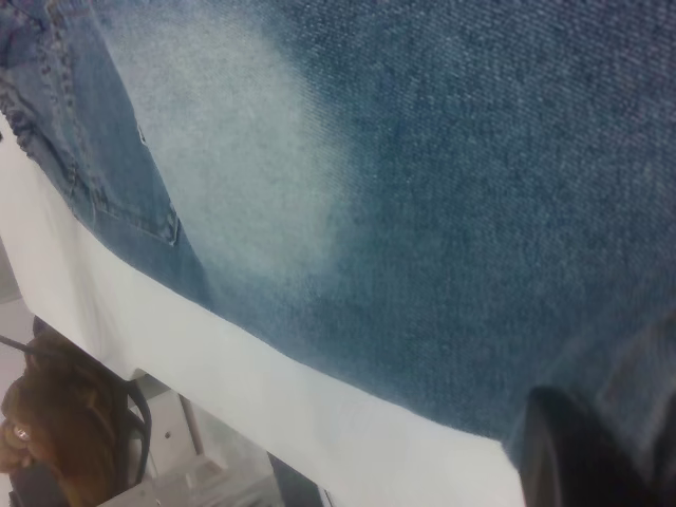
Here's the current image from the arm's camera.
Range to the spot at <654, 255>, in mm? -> ~130 millimetres
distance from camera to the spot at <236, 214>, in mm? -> ~228 millimetres
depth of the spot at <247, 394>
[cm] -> ~32.2 centimetres
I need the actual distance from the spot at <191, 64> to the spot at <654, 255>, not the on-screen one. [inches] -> ~6.1 inches
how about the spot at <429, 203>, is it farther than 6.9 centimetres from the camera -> yes
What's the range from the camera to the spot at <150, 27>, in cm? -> ~22.8 centimetres
